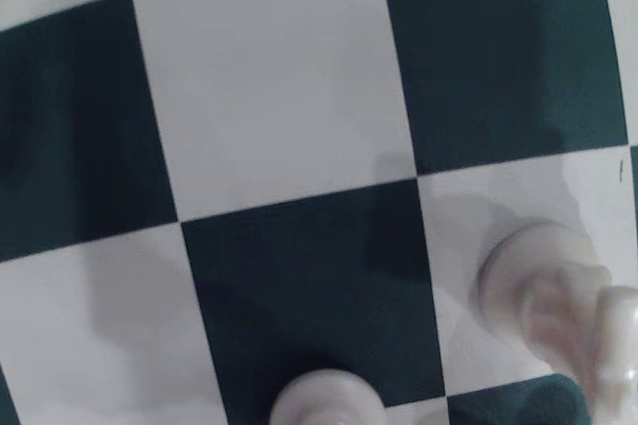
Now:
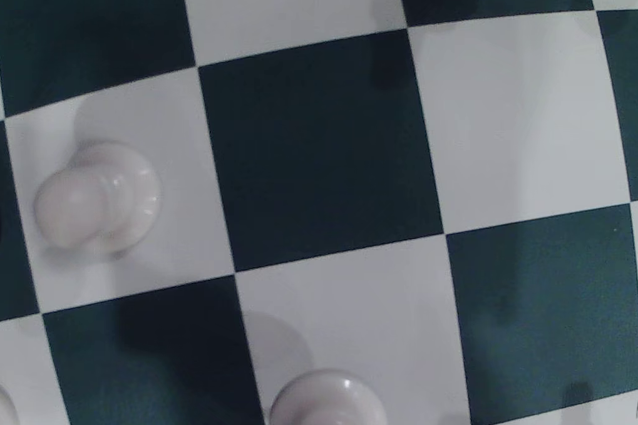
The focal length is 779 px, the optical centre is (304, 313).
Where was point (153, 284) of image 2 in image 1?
[49, 17]
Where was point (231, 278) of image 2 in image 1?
[134, 2]
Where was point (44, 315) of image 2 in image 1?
out of view
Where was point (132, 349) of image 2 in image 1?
[23, 91]
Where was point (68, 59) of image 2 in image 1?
out of view
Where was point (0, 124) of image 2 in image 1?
out of view
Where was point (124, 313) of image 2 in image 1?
[16, 52]
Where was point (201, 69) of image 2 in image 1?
out of view
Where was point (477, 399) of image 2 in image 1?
[423, 143]
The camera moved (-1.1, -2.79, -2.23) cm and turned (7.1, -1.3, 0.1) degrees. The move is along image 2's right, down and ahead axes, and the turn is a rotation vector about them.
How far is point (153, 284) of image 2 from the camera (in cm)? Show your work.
Match in image 1: (49, 17)
Lens distortion: too large to triangulate
Estimated depth ≈ 13.6 cm
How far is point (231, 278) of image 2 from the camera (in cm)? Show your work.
Match in image 1: (134, 2)
Lens distortion: too large to triangulate
Estimated depth ≈ 13.6 cm
